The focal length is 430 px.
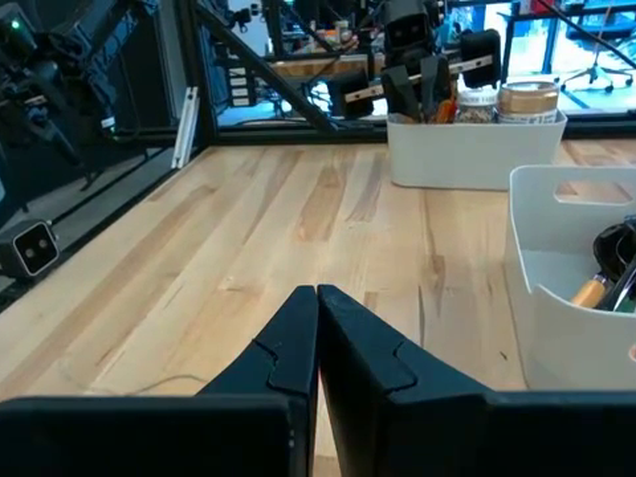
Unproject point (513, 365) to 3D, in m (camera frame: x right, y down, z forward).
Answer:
(0.127, 0.083, 0.292)

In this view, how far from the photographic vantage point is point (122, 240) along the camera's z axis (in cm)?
47.4

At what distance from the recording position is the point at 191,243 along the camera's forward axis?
1.516 feet

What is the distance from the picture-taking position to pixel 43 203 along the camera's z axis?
2.790m

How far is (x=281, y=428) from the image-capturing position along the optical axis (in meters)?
0.035

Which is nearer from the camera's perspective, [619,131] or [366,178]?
[366,178]

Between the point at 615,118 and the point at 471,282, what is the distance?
49.0 centimetres

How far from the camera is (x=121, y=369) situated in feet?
0.992

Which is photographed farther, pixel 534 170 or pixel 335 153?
pixel 335 153

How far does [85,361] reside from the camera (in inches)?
12.22

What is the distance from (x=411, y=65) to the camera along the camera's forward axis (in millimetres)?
505

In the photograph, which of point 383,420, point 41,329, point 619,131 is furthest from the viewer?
point 619,131

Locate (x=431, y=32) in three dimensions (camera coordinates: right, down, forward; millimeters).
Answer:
(128, -235, 497)

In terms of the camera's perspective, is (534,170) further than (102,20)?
No

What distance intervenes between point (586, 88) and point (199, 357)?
4.048 metres

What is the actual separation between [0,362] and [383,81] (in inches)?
18.46

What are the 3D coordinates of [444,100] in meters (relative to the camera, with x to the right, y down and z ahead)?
(0.146, -0.162, 0.512)

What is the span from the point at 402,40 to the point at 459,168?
16.4 cm

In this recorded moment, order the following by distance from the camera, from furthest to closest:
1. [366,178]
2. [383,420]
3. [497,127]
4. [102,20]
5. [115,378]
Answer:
[102,20] → [366,178] → [497,127] → [115,378] → [383,420]

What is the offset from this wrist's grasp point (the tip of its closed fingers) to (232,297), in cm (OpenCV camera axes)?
(-7.6, 3.4, 26.2)

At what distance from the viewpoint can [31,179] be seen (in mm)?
2710

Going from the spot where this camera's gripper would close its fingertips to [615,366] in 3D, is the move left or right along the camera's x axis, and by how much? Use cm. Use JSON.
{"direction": "right", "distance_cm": 14.3}

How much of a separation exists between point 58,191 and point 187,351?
3.238 m

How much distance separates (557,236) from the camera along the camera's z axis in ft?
1.278

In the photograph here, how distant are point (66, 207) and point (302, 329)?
3.108 m

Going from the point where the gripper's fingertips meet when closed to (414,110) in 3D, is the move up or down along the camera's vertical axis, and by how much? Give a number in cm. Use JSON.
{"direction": "up", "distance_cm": 16.4}

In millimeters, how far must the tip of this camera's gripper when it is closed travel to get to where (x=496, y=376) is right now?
218
